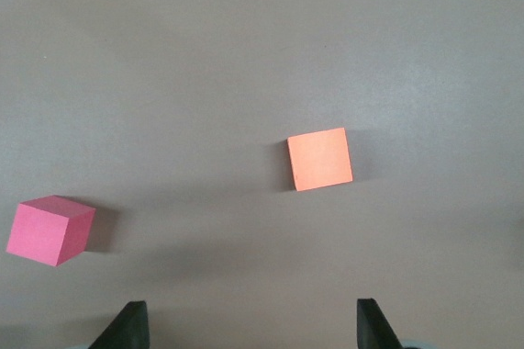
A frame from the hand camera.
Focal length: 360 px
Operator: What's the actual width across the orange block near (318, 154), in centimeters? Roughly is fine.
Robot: 6 centimeters
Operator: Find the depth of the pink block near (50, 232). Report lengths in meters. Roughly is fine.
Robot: 0.39 meters
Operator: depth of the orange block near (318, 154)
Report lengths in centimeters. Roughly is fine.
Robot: 38 centimeters
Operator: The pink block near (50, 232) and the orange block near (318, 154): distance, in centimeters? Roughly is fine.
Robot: 31 centimeters
